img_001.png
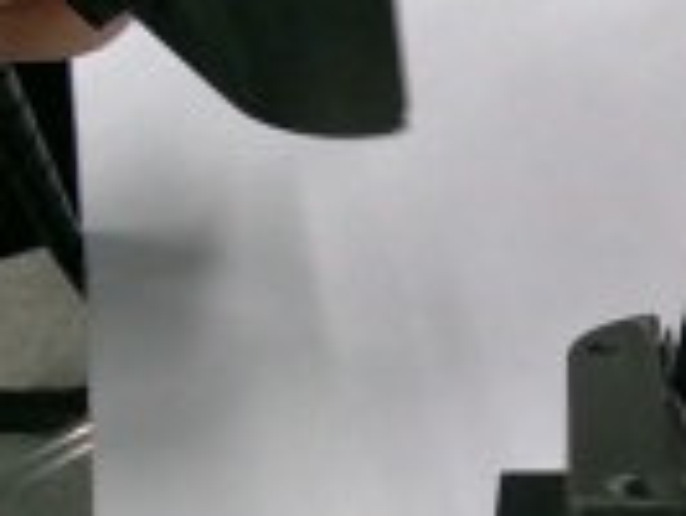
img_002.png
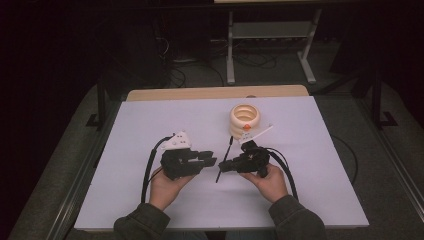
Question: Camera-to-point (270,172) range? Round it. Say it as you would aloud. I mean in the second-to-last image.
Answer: Thirty-three centimetres

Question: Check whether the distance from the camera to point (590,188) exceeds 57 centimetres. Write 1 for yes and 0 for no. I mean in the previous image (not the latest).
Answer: 0

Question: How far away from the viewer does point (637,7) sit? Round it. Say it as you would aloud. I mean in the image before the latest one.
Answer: Twenty-nine centimetres

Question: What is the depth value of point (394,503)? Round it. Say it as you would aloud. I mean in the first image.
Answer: Twenty-three centimetres

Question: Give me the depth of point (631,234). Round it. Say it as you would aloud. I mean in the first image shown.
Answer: Twenty-four centimetres

